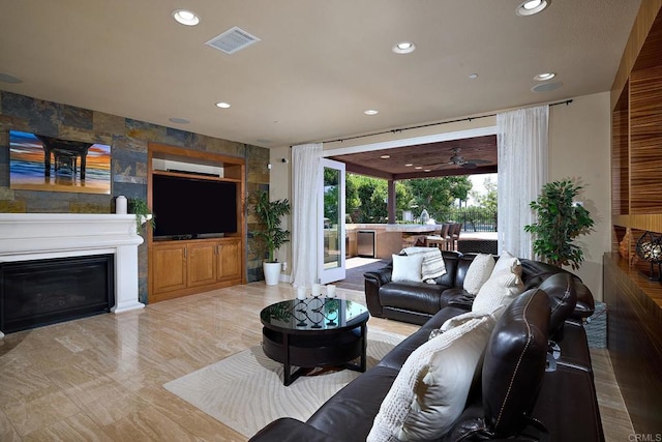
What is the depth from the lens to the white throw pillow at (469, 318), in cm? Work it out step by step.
Opposite edges: (439, 328), (493, 314)
True size across the line of sight ≈ 25.0 cm
Size in the image = √((493 - 439)² + (328 - 314)²) = 56 px
Focal length ≈ 350 px
Distance from the camera = focal length · true size / size in the image = 350 · 25.0 / 56 = 156.2 cm
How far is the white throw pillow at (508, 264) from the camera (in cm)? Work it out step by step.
Opposite edges: (492, 271), (521, 271)
True size across the line of sight ≈ 26.6 cm
Size in the image = 521 - 492 = 29 px
Distance from the camera = focal length · true size / size in the image = 350 · 26.6 / 29 = 321.0 cm
